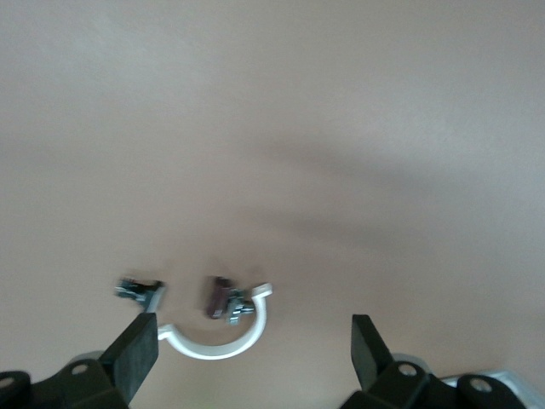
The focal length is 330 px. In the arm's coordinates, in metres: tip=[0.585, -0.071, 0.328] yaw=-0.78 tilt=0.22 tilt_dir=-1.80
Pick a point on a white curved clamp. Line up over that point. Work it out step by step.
White curved clamp: pixel (199, 351)
Where the gripper would land: (241, 189)
Error right in the image ~ -0.083 m
Error up in the image ~ -0.272 m
Image right, in the arm's axes = (cos(yaw), sin(yaw)) = (cos(-0.78), sin(-0.78)) = (0.711, -0.703)
Image up, in the arm's axes = (-sin(yaw), cos(yaw)) = (0.703, 0.711)
Move = error right * image right + error up * image up = -0.083 * (0.711, -0.703) + (-0.272) * (0.703, 0.711) = (-0.250, -0.135) m
Target = tip + move = (0.585, -0.071) + (-0.250, -0.135) = (0.335, -0.206) m
Distance to move = sqrt((-0.250)**2 + (-0.135)**2) = 0.284 m
Lined up to begin with (within 0.02 m)? 0.284 >= 0.02, so no
